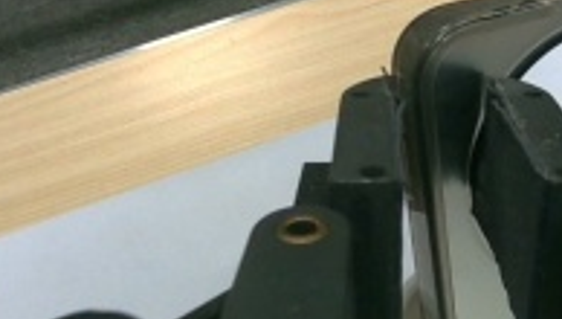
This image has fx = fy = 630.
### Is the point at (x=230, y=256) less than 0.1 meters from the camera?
No

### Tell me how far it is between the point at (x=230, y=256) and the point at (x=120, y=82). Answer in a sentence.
The straight-line distance between the point at (x=230, y=256) and the point at (x=120, y=82) is 0.131 meters.

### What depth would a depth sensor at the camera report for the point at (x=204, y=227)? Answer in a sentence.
From the viewpoint of this photo, the point at (x=204, y=227) is 0.255 meters away.

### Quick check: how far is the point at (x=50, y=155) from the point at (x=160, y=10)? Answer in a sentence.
Between the point at (x=50, y=155) and the point at (x=160, y=10), the distance is 1.082 meters.

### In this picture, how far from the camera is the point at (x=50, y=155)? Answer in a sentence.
Relative to the camera, the point at (x=50, y=155) sits at a depth of 0.313 meters.

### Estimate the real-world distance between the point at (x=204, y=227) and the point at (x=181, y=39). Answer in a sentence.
The distance from the point at (x=204, y=227) to the point at (x=181, y=39) is 0.130 meters.

